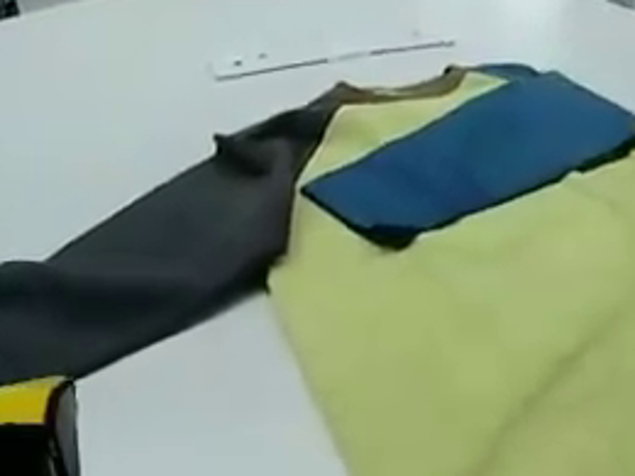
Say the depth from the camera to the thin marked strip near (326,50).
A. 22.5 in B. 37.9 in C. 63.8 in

A

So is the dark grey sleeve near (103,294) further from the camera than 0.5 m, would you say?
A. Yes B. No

B

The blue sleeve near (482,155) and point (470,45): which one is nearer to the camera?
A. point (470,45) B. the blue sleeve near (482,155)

B

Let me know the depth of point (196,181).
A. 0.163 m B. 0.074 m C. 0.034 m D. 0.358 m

D

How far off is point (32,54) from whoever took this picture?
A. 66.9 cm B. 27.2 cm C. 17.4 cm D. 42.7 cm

A

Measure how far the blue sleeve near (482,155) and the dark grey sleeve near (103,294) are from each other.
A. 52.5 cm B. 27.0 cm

B

